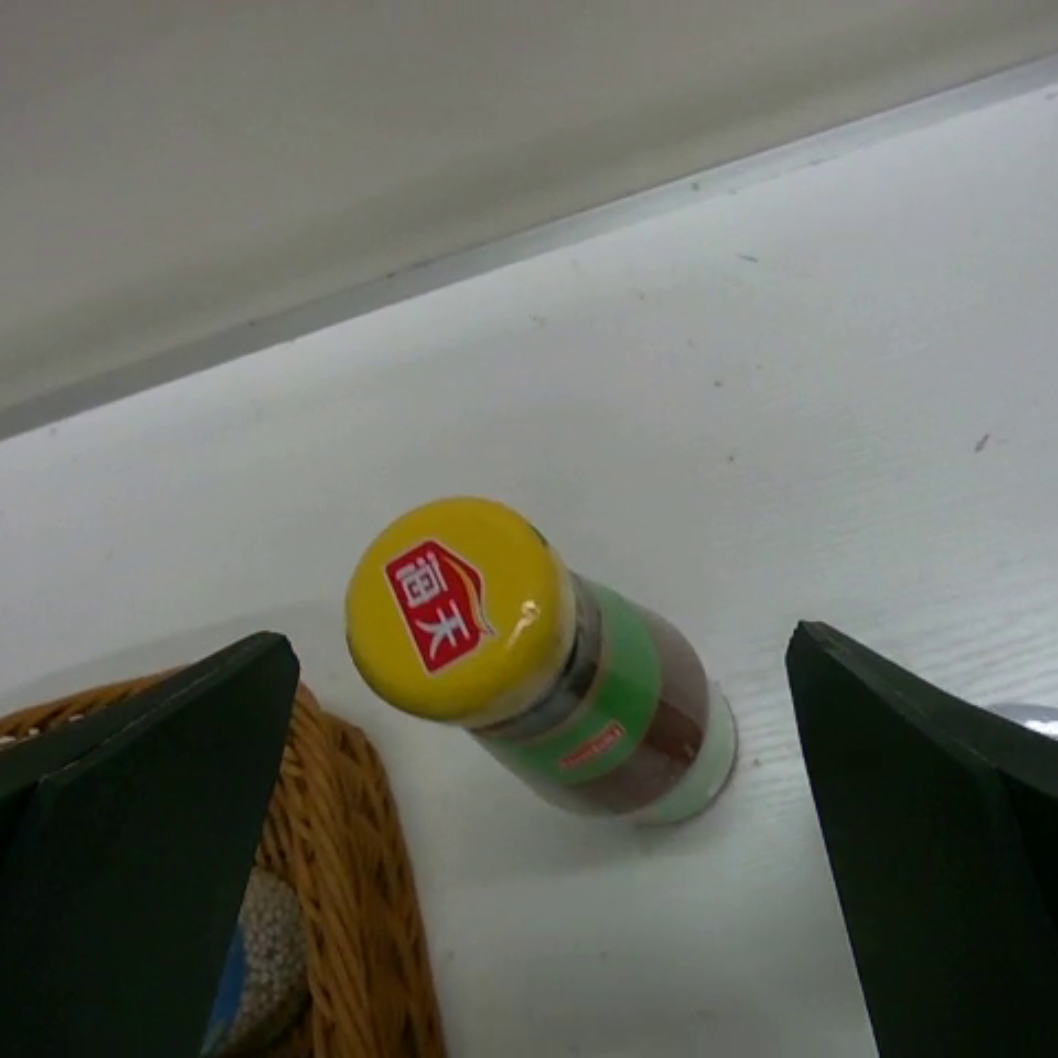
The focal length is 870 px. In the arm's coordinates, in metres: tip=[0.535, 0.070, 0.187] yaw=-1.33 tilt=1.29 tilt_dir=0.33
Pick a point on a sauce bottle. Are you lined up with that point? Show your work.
Sauce bottle: pixel (479, 638)
Where the gripper would land if it went straight down: (539, 648)
Offset right in the image: about 0.001 m
Offset up in the image: about -0.007 m
Image right, in the arm's axes = (cos(yaw), sin(yaw)) = (cos(-1.33), sin(-1.33)) = (0.238, -0.971)
Image up, in the arm's axes = (-sin(yaw), cos(yaw)) = (0.971, 0.238)
Move = offset right * image right + offset up * image up = 0.001 * (0.238, -0.971) + (-0.007) * (0.971, 0.238) = (-0.007, -0.003) m
New position = tip + move = (0.535, 0.070) + (-0.007, -0.003) = (0.528, 0.067) m
Distance to move = sqrt((-0.007)^2 + (-0.003)^2) = 0.008 m
Lined up (within 0.02 m)? 0.008 < 0.02, so yes
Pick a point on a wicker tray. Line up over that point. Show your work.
Wicker tray: pixel (331, 838)
Where the gripper would land if it went straight down: (539, 648)
Offset right in the image: about -0.094 m
Offset up in the image: about -0.022 m
Image right, in the arm's axes = (cos(yaw), sin(yaw)) = (cos(-1.33), sin(-1.33)) = (0.238, -0.971)
Image up, in the arm's axes = (-sin(yaw), cos(yaw)) = (0.971, 0.238)
Move = offset right * image right + offset up * image up = -0.094 * (0.238, -0.971) + (-0.022) * (0.971, 0.238) = (-0.044, 0.086) m
New position = tip + move = (0.535, 0.070) + (-0.044, 0.086) = (0.491, 0.156) m
Distance to move = sqrt((-0.044)^2 + 0.086^2) = 0.097 m
Lined up before moving (within 0.02 m)? 0.097 >= 0.02, so no
